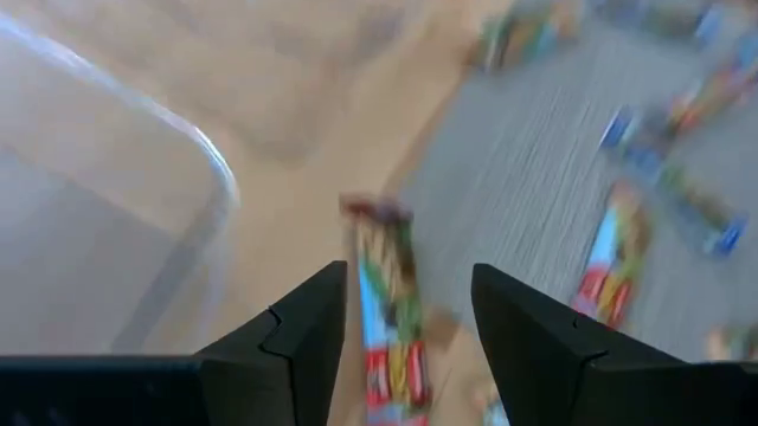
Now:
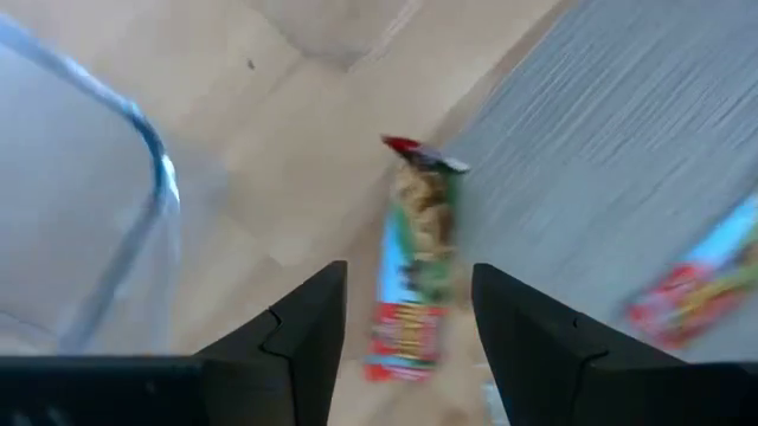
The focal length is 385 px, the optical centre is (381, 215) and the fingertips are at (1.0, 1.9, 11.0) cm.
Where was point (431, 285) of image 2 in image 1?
[408, 322]
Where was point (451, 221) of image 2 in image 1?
[411, 264]
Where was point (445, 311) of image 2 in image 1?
[425, 346]
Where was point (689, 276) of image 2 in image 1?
[595, 276]
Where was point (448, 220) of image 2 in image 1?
[407, 263]
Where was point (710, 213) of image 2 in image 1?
[588, 226]
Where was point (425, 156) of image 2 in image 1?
[378, 214]
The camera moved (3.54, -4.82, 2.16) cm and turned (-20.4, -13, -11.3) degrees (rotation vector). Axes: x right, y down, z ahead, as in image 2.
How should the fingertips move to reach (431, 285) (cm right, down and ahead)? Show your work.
In image 1: (408, 322)
Lens distortion: small
Without the rotation = (408, 322) rotated by (20.4, 13, 11.3) degrees = (488, 196)
Parallax in y = 196 - 285 = -89 px
Pixels from centre = 196 - 215 = -19 px
Depth = (focal length * move down - pixels from centre * move ahead) / parallax = (385 * (-4.82) - (-19) * 2.16) / (-89) = (-1855.7 - (-41.04)) / (-89) = -1814.66 / (-89) = 20.4 cm
Right of the camera = (x - centre x) * depth / focal length = (431 - 381) * 20.4 / 385 = 2.6 cm
Down from the camera = (y - centre y) * depth / focal length = (285 - 215) * 20.4 / 385 = 3.7 cm
Offset = (right, down, depth) - fingertips = (2.6, 3.7, 20.4) - (1.0, 1.9, 11.0) = (1.6, 1.8, 9.4) cm
Between the fingers? no
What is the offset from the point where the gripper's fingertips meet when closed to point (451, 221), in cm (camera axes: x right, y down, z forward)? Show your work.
In image 1: (411, 264)
Lens distortion: small
Without the rotation = (411, 264) rotated by (20.4, 13, 11.3) degrees = (507, 139)
Parallax in y = 139 - 221 = -82 px
Pixels from centre = 139 - 215 = -76 px
Depth = (focal length * move down - pixels from centre * move ahead) / parallax = (385 * (-4.82) - (-76) * 2.16) / (-82) = (-1855.7 - (-164.16)) / (-82) = -1691.54 / (-82) = 20.6 cm
Right of the camera = (x - centre x) * depth / focal length = (451 - 381) * 20.6 / 385 = 3.7 cm
Down from the camera = (y - centre y) * depth / focal length = (221 - 215) * 20.6 / 385 = 0.3 cm
Offset = (right, down, depth) - fingertips = (3.7, 0.3, 20.6) - (1.0, 1.9, 11.0) = (2.7, -1.6, 9.6) cm
Between the fingers? no
